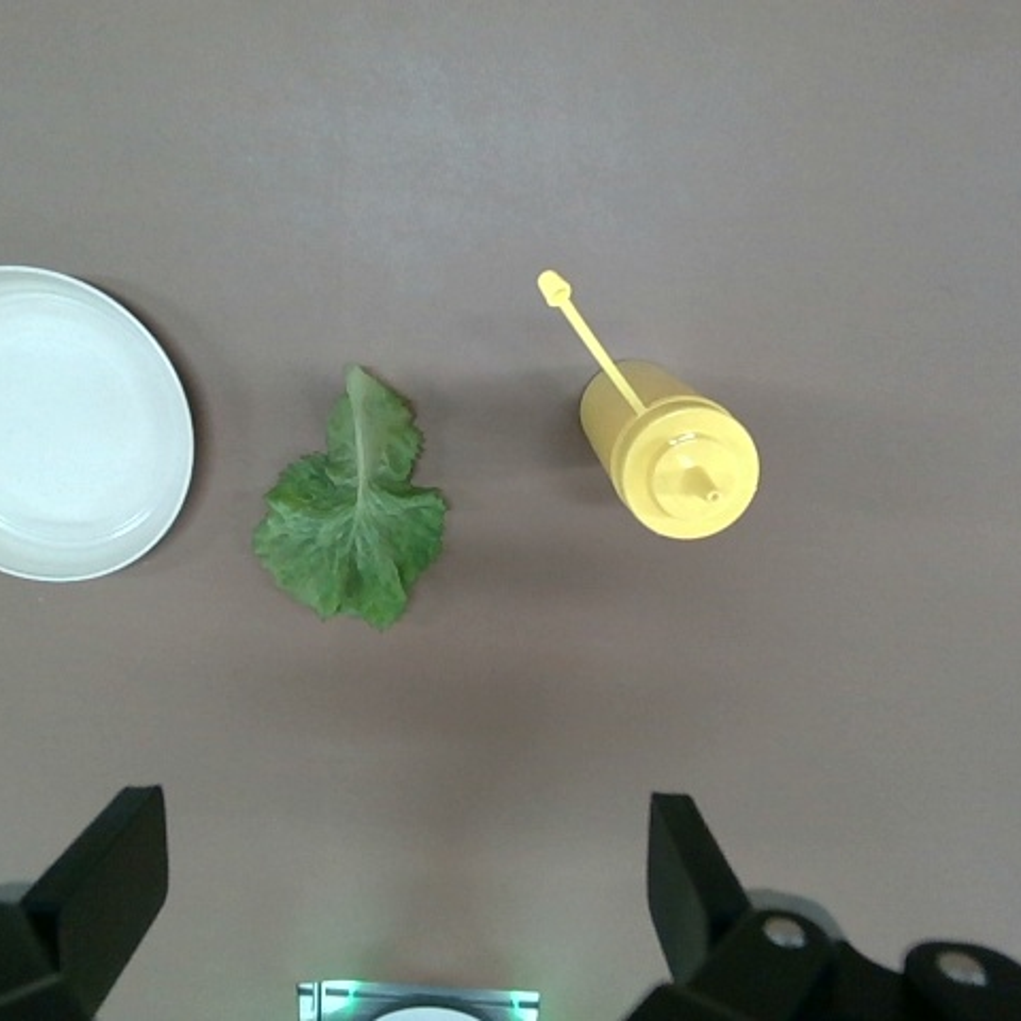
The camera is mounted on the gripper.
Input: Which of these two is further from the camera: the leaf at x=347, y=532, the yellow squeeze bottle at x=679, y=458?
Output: The leaf
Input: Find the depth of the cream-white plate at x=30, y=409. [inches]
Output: 20.6 inches
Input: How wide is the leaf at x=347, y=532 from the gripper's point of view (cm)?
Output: 11.1 centimetres
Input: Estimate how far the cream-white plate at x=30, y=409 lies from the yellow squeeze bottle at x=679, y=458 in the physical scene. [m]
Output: 0.409 metres
